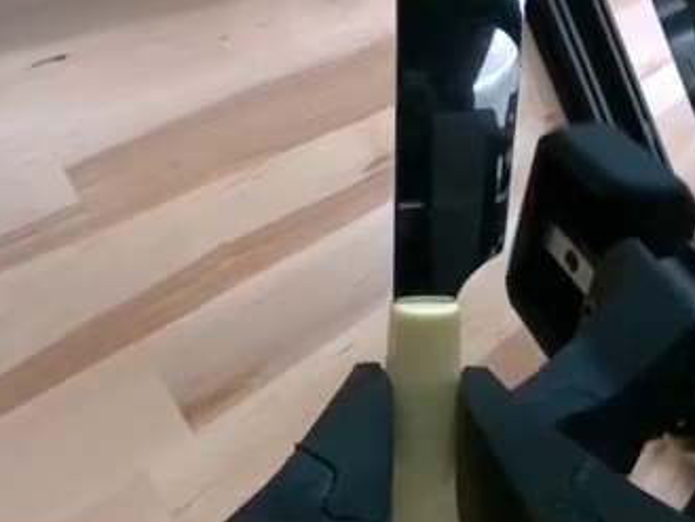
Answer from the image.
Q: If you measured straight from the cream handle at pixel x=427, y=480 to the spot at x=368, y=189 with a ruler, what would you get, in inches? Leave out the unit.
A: 10.2
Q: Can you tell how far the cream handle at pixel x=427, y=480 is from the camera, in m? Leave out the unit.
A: 0.101
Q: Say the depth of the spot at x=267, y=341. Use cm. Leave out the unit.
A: 30.1
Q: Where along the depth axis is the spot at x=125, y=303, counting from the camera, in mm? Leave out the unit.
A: 267
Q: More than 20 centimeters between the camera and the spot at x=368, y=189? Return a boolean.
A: true
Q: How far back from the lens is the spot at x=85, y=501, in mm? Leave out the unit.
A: 245
